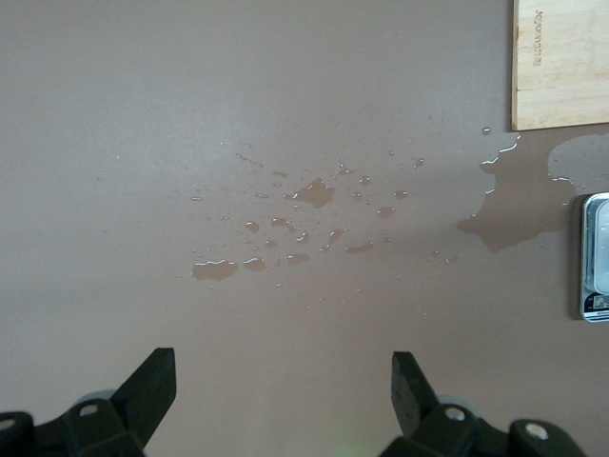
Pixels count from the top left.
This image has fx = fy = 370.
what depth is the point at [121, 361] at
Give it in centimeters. 62.2
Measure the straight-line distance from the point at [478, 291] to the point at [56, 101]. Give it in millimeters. 705
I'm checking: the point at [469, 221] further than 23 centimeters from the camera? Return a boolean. true
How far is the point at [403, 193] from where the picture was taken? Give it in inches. 22.0
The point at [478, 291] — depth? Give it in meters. 0.588
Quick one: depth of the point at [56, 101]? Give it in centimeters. 53.6
